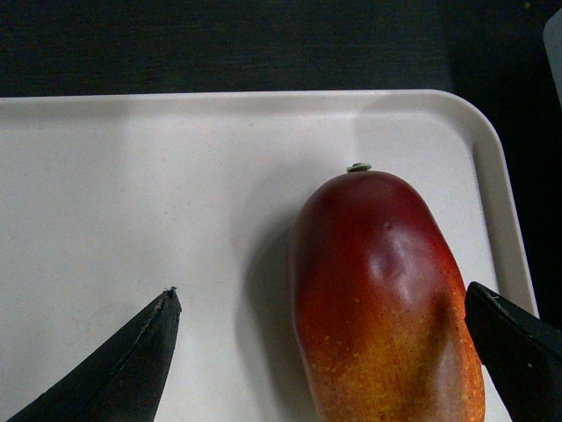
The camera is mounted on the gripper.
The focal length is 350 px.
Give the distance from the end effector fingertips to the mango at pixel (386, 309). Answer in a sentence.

The mango at pixel (386, 309) lies roughly 2.0 centimeters from the fingertips.

